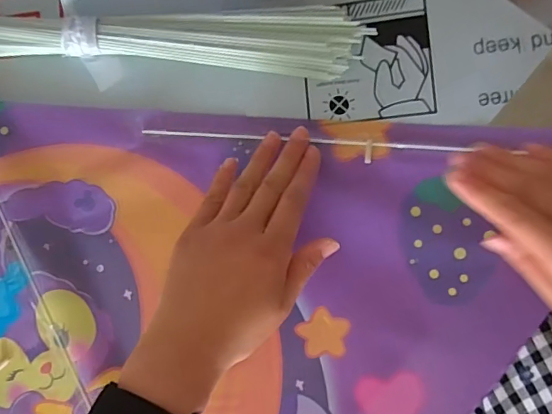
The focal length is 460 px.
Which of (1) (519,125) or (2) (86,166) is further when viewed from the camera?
(2) (86,166)

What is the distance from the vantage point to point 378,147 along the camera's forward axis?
339 millimetres

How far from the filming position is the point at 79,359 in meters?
0.354

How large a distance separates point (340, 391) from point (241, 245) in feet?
0.440

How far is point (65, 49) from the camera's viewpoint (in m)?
0.358

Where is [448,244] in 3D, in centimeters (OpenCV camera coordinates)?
(12.2, 2.7, 32.9)

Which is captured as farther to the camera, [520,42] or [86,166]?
[86,166]

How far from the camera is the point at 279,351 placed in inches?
13.59

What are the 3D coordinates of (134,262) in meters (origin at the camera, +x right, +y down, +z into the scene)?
(-0.109, 0.043, 0.356)

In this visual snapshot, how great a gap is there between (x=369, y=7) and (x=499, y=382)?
0.291 m

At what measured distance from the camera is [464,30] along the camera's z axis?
0.337 meters

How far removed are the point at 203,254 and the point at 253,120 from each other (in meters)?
0.118

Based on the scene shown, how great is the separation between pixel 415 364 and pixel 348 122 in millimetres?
181

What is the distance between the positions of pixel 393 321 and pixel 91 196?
0.819ft

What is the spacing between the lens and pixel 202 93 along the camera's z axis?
36.4cm

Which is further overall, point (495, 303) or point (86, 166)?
point (86, 166)

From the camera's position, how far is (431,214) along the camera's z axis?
0.331 m

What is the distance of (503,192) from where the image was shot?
10.93 inches

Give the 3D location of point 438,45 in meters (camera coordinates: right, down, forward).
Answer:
(0.119, -0.117, 0.339)

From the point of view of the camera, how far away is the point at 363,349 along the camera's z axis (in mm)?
334

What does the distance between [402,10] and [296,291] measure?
0.721 ft
